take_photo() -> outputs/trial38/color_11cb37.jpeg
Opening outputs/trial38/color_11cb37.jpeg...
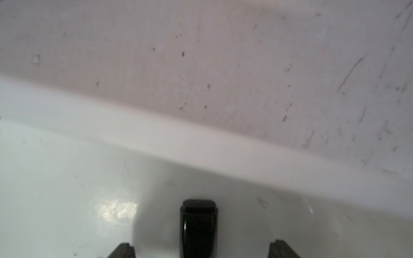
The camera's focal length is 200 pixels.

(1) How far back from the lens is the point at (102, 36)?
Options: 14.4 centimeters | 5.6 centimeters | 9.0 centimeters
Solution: 9.0 centimeters
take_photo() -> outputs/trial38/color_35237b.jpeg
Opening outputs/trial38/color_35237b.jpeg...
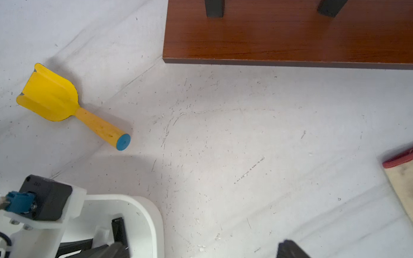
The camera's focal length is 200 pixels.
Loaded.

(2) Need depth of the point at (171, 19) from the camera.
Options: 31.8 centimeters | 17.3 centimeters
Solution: 31.8 centimeters
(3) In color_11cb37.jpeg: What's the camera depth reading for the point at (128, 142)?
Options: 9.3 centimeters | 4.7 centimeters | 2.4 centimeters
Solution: 9.3 centimeters
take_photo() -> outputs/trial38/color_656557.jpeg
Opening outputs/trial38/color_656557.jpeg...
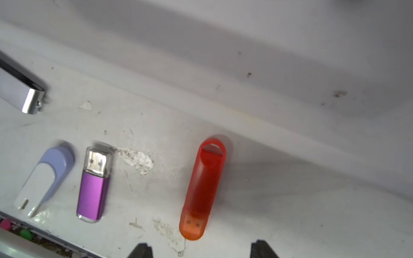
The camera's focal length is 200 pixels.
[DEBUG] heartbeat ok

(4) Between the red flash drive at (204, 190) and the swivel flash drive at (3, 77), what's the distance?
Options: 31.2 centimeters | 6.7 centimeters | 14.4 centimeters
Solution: 14.4 centimeters
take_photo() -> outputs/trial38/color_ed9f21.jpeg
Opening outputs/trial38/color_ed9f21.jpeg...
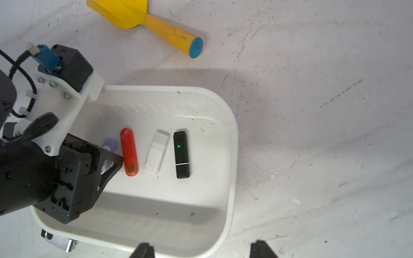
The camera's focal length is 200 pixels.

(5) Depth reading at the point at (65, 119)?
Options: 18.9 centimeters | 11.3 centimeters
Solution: 18.9 centimeters
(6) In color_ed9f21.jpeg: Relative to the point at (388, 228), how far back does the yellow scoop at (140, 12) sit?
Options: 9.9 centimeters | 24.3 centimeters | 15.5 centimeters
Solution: 9.9 centimeters
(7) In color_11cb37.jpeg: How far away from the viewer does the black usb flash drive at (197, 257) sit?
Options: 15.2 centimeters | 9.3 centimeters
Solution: 9.3 centimeters
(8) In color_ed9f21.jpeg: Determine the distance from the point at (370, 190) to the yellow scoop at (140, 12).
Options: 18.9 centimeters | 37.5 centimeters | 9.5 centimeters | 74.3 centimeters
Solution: 37.5 centimeters
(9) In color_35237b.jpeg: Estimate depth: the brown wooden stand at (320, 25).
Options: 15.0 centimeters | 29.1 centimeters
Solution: 29.1 centimeters
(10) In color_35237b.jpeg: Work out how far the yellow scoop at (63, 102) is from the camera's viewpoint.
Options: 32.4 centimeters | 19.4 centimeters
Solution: 32.4 centimeters
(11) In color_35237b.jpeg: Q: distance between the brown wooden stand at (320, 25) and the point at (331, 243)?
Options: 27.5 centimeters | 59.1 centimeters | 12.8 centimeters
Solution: 27.5 centimeters
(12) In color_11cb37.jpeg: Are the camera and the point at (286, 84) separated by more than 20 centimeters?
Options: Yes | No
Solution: No
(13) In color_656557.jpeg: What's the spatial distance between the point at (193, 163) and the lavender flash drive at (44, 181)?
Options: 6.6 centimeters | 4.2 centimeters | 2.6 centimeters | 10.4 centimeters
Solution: 10.4 centimeters
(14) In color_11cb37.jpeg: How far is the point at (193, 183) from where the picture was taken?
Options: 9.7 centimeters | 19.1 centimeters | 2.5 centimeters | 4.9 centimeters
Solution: 9.7 centimeters
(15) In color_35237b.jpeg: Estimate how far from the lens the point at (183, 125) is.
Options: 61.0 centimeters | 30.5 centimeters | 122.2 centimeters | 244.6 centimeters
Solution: 30.5 centimeters
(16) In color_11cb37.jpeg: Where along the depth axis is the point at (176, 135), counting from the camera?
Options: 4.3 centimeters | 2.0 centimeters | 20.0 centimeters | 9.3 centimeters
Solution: 9.3 centimeters
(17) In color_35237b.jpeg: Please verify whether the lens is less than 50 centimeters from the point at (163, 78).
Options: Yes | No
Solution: Yes
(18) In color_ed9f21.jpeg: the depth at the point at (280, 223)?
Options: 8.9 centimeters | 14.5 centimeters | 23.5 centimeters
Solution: 23.5 centimeters
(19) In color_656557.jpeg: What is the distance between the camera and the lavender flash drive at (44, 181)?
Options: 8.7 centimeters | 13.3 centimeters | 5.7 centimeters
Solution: 13.3 centimeters
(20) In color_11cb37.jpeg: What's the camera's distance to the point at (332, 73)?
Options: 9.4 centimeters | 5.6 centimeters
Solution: 9.4 centimeters
